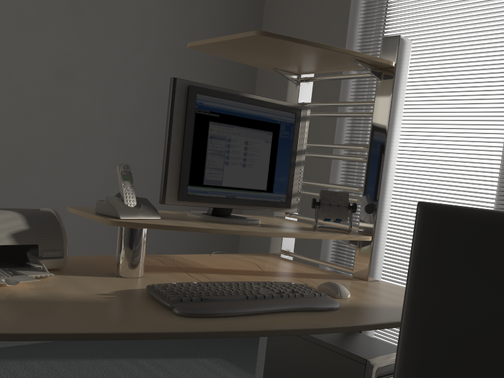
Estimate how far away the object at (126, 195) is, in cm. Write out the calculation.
Endpoints: (95, 212), (159, 213)
Actual size: about 18.4 cm
Size in pixels = sqrt((159 - 95)^2 + (213 - 212)^2) = 64 px
Focal length: about 550 px
Depth = focal length * actual size / size in pixels = 550 * 18.4 / 64 = 158.1 cm
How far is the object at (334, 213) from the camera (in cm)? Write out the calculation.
Endpoints: (311, 207), (357, 207)
Actual size: about 15.7 cm
Size in pixels = 357 - 311 = 46 px
Depth = focal length * actual size / size in pixels = 550 * 15.7 / 46 = 187.7 cm
